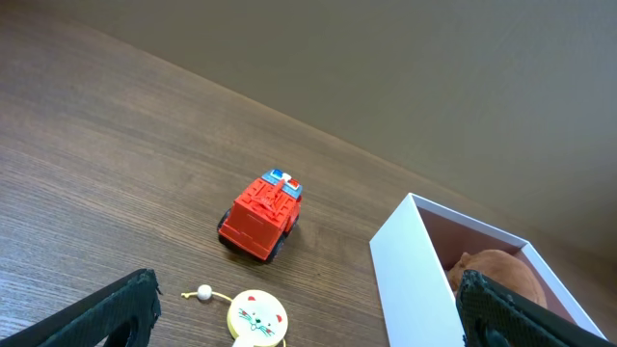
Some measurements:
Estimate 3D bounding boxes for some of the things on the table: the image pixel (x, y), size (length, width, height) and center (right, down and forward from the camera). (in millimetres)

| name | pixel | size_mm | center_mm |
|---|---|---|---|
| red toy truck | [258, 223] | [64, 57, 69] | [-44, 47, 305] |

